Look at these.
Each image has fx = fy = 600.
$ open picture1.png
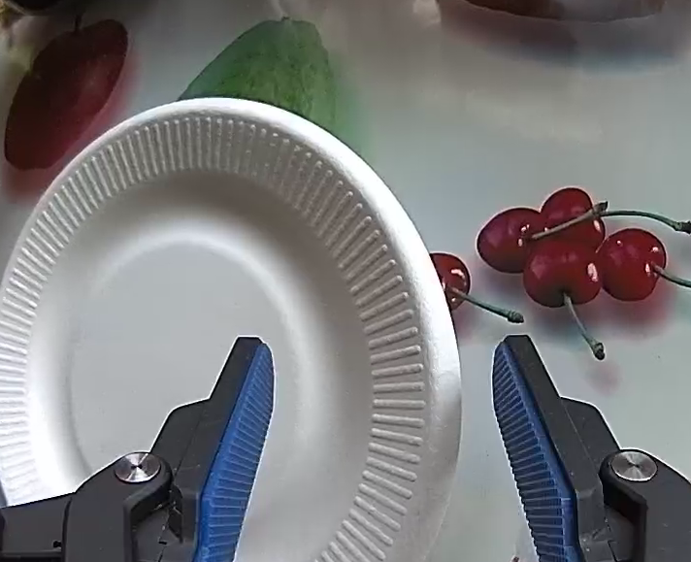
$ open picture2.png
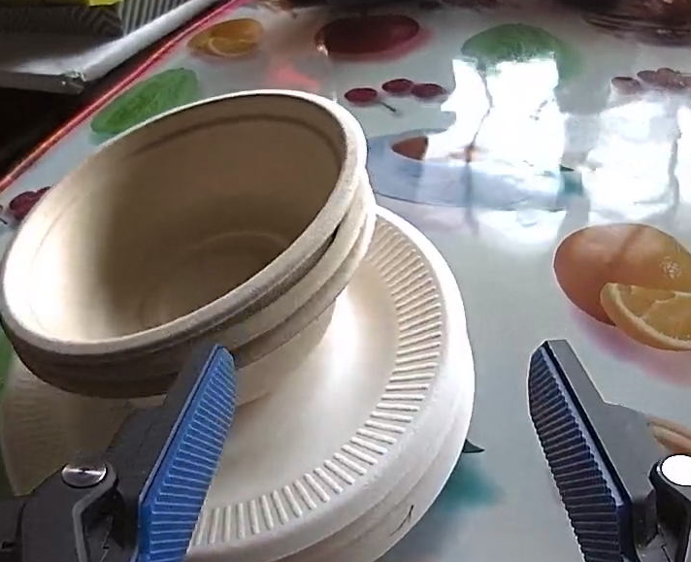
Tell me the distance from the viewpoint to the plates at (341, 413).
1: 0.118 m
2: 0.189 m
2
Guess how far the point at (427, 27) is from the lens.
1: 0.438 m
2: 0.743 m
1
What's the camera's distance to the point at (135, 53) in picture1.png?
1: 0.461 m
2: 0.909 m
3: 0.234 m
3
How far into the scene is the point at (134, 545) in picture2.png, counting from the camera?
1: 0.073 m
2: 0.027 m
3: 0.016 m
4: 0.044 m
1
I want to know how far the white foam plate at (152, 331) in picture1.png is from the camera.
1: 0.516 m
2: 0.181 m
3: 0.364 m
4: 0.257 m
2
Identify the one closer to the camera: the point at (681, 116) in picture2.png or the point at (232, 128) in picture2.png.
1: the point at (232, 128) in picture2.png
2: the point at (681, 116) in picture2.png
1
